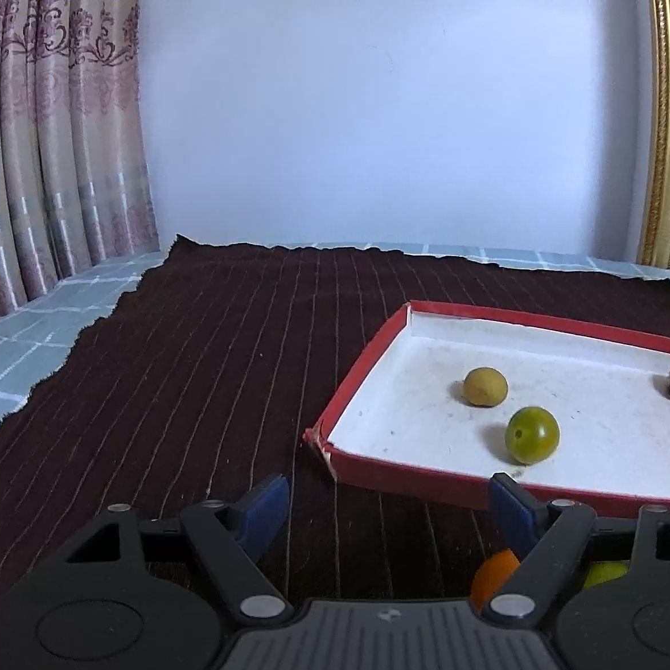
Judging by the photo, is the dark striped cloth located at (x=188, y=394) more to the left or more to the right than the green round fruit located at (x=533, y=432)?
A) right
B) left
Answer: B)
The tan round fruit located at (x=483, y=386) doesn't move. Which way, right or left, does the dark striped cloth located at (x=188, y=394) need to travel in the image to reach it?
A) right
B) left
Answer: A)
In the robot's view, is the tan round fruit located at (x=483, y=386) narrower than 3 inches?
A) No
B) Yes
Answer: B)
